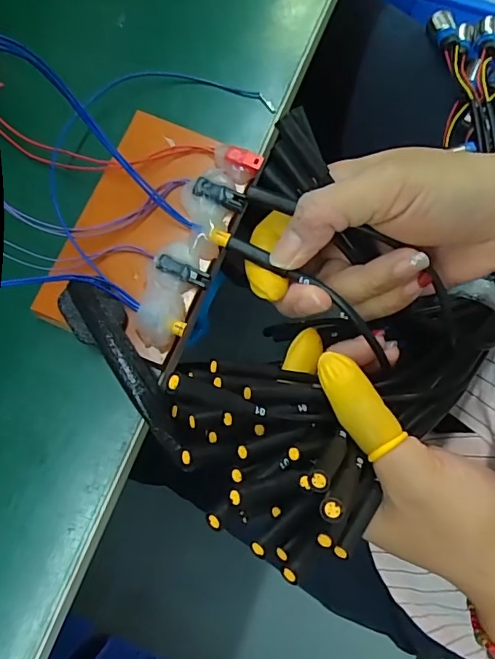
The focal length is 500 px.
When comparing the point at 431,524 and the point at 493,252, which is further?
the point at 493,252

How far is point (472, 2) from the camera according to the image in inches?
22.41

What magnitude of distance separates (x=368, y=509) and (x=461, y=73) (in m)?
0.345

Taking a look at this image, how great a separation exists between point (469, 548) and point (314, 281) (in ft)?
0.430

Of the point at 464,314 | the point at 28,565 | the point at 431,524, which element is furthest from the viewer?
the point at 464,314

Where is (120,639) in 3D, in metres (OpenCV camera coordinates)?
(-0.216, 0.527, 0.848)

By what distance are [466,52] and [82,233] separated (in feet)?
1.106

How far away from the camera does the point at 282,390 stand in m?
0.221

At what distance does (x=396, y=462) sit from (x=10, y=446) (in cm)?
17.8

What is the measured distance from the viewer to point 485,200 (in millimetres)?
219

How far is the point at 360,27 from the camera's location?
1.288 ft

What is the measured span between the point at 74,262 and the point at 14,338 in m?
0.051

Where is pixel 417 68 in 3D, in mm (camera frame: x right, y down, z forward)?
(137, -211, 402)

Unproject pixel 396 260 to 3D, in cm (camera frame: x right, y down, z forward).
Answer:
(6.9, -3.2, 23.2)

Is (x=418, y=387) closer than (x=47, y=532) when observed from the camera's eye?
No

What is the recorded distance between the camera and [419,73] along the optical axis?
40.2 centimetres

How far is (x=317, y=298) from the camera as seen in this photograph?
0.751 feet

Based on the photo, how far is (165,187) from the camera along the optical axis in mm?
253

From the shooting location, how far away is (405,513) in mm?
207

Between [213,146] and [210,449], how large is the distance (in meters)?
0.155

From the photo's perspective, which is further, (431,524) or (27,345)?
(27,345)

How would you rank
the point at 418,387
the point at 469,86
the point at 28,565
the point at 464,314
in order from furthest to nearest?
the point at 469,86
the point at 464,314
the point at 418,387
the point at 28,565

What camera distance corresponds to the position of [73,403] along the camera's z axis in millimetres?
243
